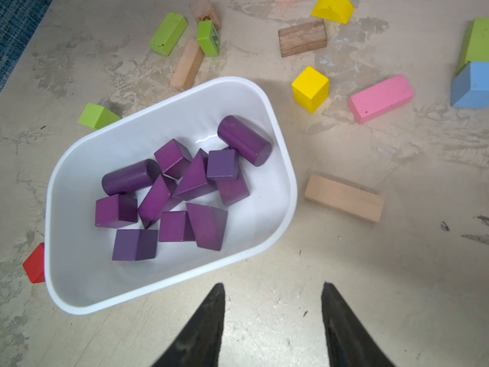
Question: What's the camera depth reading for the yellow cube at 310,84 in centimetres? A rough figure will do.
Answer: It's about 23 cm away.

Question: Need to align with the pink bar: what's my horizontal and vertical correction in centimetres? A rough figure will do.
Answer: Roughly 12 cm to the right and 7 cm up.

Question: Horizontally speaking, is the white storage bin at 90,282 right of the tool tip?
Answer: No

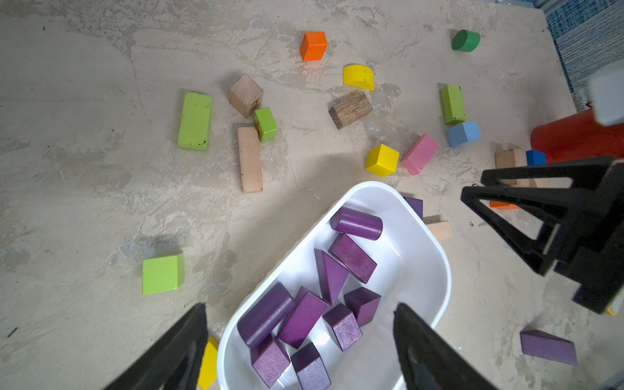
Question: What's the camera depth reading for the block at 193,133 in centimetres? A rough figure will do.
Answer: It's about 24 cm away.

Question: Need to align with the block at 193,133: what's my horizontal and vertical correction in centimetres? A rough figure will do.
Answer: Roughly 12 cm to the left and 3 cm up.

